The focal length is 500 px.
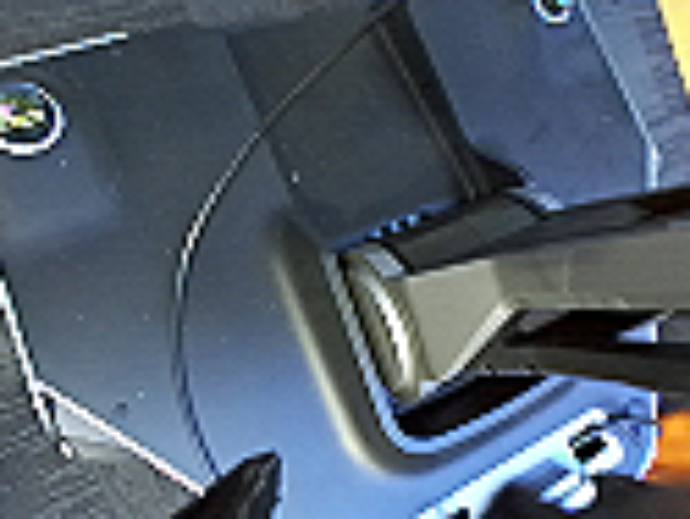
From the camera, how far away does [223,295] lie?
389 millimetres

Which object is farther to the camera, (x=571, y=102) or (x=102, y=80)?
(x=571, y=102)

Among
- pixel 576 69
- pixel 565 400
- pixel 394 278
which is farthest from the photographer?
pixel 576 69

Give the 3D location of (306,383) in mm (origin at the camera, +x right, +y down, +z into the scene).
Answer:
(-30, 98, 389)

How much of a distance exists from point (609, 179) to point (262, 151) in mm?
373

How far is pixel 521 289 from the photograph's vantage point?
9.55 inches

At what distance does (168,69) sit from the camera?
41.9 cm

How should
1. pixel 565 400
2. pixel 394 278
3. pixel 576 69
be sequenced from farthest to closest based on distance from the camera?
pixel 576 69
pixel 565 400
pixel 394 278

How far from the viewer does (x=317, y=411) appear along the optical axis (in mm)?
386

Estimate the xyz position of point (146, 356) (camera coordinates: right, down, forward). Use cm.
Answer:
(-14.8, 7.2, 36.6)

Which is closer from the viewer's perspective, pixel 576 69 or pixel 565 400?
pixel 565 400

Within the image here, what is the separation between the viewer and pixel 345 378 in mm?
384

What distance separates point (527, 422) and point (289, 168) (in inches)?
12.23

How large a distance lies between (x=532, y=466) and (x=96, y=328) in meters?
0.380

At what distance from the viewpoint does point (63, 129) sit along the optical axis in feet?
1.244

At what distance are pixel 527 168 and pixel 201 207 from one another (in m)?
0.322

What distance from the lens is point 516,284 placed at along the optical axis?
0.807 ft

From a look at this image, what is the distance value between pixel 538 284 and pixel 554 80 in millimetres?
397

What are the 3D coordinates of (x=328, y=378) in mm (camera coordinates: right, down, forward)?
(-13, 94, 388)

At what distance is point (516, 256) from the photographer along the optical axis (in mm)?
242

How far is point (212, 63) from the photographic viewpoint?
0.433 metres

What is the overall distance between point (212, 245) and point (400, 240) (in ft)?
0.490

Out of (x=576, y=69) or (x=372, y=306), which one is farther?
(x=576, y=69)
